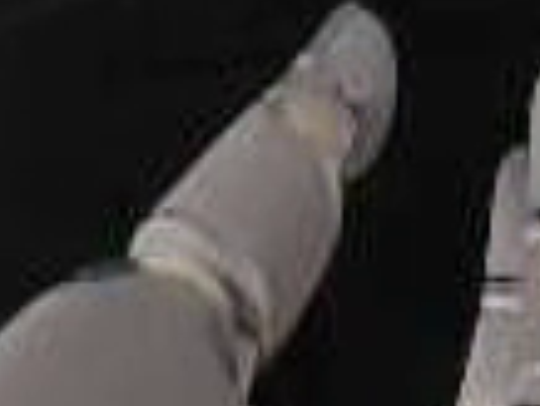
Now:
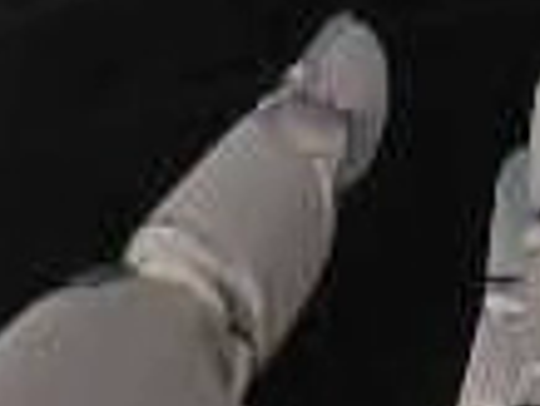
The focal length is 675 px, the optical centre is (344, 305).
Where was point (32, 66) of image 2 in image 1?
[44, 63]
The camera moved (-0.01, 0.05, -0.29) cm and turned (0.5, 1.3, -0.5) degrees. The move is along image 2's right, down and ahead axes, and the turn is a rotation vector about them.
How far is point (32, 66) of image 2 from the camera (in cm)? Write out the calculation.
Match in image 1: (44, 63)
Lens distortion: too large to triangulate
Depth: about 106.0 cm
